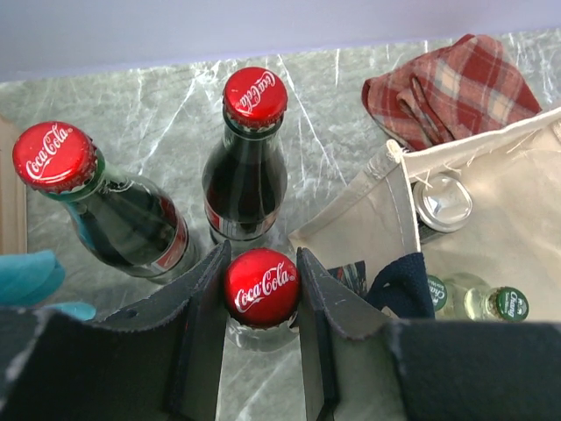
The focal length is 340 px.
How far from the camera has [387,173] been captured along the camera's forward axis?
7.34 inches

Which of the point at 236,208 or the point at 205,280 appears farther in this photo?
the point at 236,208

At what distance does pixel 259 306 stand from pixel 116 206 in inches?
4.95

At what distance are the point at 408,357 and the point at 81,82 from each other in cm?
51.7

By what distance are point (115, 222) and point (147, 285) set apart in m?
0.223

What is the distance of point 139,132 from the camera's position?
1.408ft

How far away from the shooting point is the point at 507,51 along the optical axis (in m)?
0.560

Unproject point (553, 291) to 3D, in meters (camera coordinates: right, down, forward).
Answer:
(0.231, 0.067, 0.286)

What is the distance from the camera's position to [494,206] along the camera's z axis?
11.62 inches

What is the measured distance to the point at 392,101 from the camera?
1.594ft

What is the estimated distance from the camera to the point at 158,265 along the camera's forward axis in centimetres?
24.0

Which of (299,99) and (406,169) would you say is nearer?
(406,169)

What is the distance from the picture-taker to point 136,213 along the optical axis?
0.192 meters

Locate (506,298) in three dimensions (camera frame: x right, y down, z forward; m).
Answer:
(0.173, 0.065, 0.258)

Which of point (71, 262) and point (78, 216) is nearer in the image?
point (78, 216)

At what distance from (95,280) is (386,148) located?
34.7cm

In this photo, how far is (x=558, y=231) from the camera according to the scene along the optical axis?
25.6 centimetres

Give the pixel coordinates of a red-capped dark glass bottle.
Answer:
(261, 289)

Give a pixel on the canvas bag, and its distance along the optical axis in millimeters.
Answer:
(367, 209), 231 millimeters
